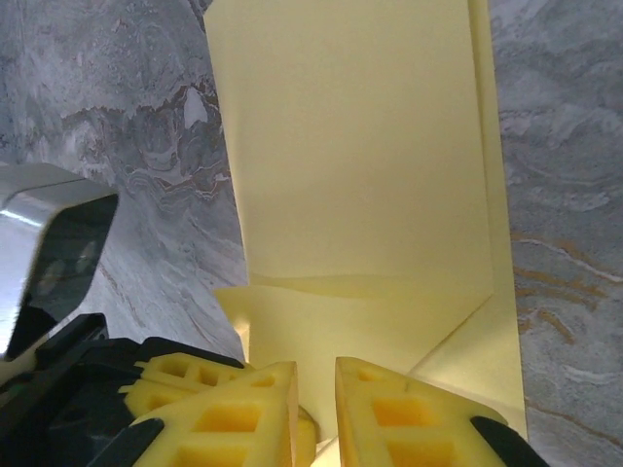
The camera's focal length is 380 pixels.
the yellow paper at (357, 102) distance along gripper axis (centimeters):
4.6
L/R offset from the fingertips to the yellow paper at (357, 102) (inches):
right 0.5
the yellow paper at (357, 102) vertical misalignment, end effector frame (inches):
up 2.3
